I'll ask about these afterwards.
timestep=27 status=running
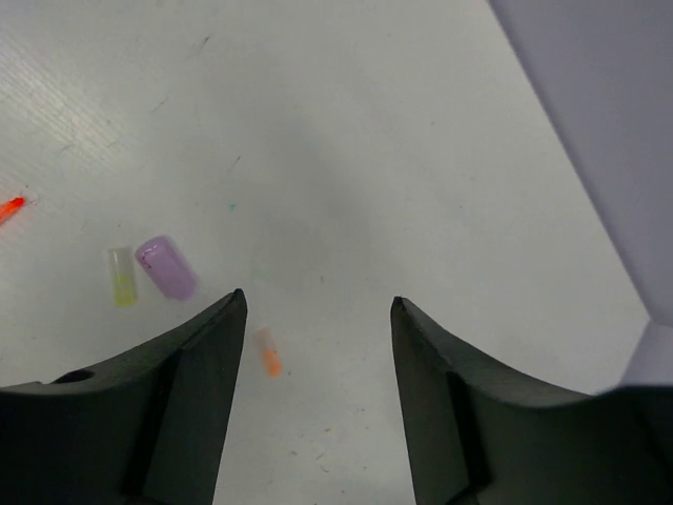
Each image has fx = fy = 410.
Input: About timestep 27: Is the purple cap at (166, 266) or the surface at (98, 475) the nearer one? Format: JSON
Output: {"estimate": "surface at (98, 475)"}
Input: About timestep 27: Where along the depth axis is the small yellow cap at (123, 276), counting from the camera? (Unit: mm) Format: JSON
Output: {"estimate_mm": 288}
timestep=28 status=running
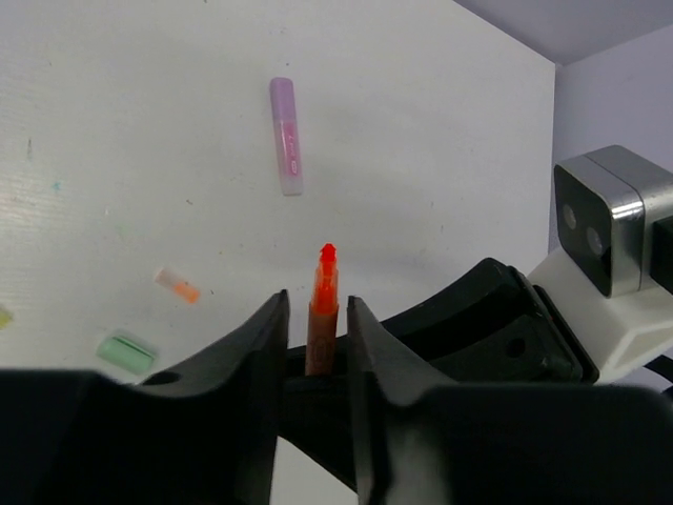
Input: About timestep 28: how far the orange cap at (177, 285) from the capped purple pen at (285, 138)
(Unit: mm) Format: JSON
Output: {"estimate_mm": 180}
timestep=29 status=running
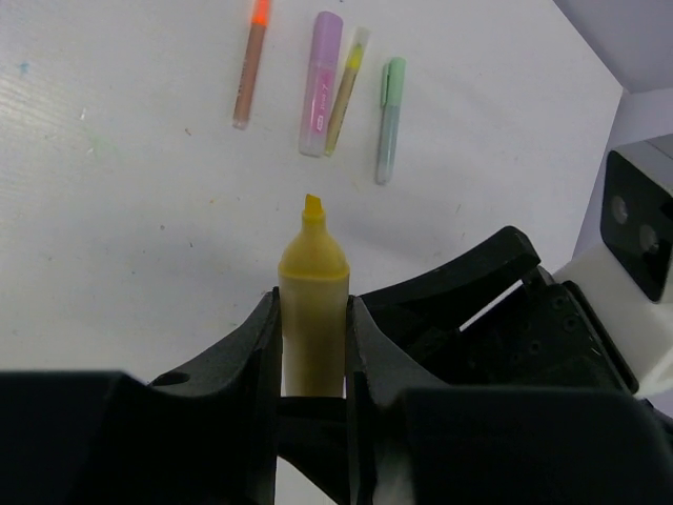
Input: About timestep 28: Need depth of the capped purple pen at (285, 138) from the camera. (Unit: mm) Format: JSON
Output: {"estimate_mm": 421}
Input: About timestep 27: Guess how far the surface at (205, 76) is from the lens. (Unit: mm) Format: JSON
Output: {"estimate_mm": 298}
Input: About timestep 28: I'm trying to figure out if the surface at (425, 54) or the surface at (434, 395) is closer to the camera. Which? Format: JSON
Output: {"estimate": "surface at (434, 395)"}
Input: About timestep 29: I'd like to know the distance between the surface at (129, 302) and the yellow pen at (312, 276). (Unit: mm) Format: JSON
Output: {"estimate_mm": 238}
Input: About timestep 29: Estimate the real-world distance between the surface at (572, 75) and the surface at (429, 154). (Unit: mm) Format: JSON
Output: {"estimate_mm": 294}
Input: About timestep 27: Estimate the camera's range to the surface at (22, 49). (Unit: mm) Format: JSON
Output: {"estimate_mm": 244}
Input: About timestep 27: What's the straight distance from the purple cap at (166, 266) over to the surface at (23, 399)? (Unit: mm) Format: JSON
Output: {"estimate_mm": 273}
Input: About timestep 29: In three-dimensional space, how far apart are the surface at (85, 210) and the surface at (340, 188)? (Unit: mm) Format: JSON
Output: {"estimate_mm": 214}
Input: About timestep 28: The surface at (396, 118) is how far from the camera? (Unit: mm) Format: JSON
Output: {"estimate_mm": 520}
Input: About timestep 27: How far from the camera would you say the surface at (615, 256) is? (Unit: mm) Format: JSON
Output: {"estimate_mm": 638}
